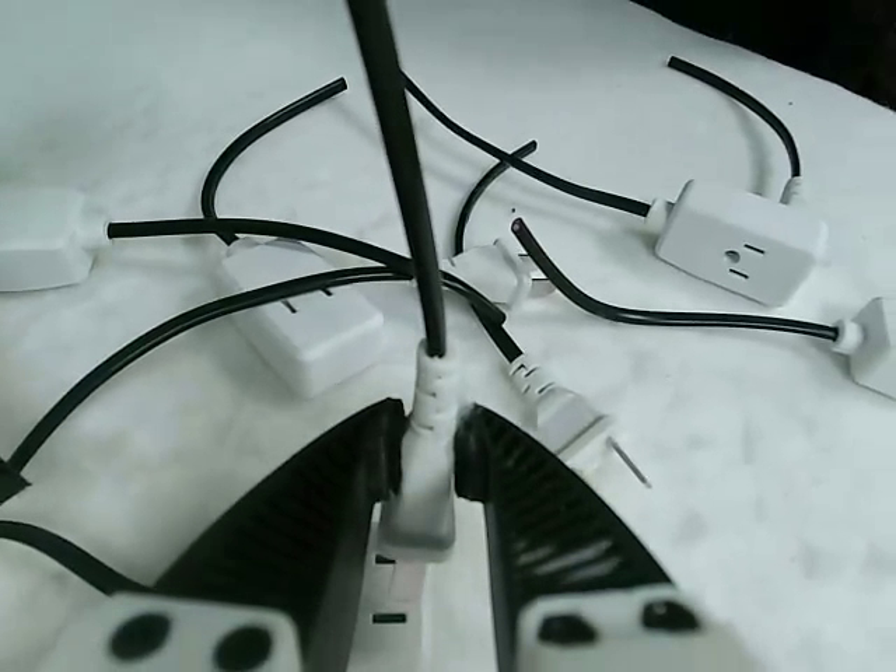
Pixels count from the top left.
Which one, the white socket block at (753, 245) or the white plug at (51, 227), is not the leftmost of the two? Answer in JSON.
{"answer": "the white socket block"}
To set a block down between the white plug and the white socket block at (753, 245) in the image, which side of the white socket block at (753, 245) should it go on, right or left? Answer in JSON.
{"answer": "left"}
